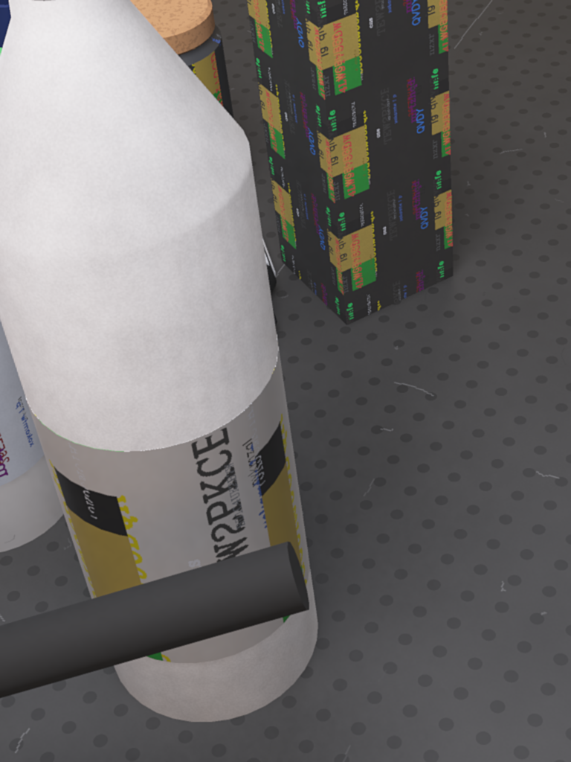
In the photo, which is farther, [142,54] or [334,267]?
[334,267]

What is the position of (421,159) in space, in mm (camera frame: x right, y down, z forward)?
(67, -110, 651)

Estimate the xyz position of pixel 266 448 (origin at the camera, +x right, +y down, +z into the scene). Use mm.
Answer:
(-6, 23, 448)

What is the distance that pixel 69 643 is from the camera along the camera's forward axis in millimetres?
397

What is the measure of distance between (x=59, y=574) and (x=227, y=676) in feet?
0.386

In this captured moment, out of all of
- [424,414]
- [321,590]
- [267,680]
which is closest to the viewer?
[267,680]

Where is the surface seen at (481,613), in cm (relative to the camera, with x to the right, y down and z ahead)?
(8.2, 9.7, 54.8)

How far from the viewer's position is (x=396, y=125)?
24.82 inches

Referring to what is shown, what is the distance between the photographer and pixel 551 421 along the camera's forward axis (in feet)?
2.051

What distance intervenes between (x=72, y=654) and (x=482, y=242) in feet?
1.345

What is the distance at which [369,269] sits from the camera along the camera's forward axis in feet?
2.218

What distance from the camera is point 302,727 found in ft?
1.696

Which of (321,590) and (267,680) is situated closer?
(267,680)

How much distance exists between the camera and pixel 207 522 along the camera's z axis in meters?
0.446

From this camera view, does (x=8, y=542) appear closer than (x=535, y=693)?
No

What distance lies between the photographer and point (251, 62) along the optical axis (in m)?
0.908

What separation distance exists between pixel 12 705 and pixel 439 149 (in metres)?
0.332

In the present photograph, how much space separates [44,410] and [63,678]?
0.279 feet

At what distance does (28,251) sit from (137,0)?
1.275 feet

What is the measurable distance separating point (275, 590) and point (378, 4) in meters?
0.304

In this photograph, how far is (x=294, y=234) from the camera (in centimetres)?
70.3

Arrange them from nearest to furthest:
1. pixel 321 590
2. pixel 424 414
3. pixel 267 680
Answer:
1. pixel 267 680
2. pixel 321 590
3. pixel 424 414

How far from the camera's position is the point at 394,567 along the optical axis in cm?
57.1
